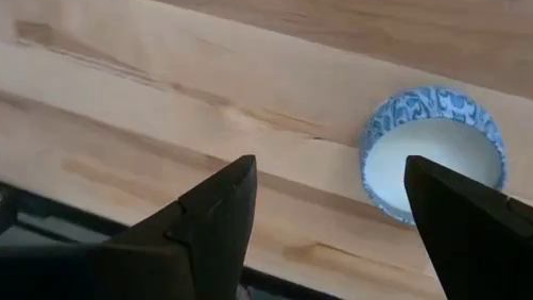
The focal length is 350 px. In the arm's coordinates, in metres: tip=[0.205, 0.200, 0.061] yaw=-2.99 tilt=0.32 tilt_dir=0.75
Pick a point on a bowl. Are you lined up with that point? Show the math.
Bowl: at (432, 148)
Going straight down, the gripper lands at: (366, 75)
Error right in the picture ≈ 0.033 m
Error up in the picture ≈ -0.016 m
Picture right, in the arm's axes = (cos(yaw), sin(yaw)) = (cos(-2.99), sin(-2.99)) = (-0.989, -0.151)
Picture up, in the arm's axes = (-sin(yaw), cos(yaw)) = (0.151, -0.989)
Move = error right × picture right + error up × picture up = 0.033 × (-0.989, -0.151) + (-0.016) × (0.151, -0.989) = (-0.035, 0.011) m
Goal = tip + move = (0.205, 0.200) + (-0.035, 0.011) = (0.170, 0.211) m
Length of the move = √((-0.035)² + 0.011²) = 0.037 m
Lined up (within 0.02 m)? 0.037 ≥ 0.02, so no
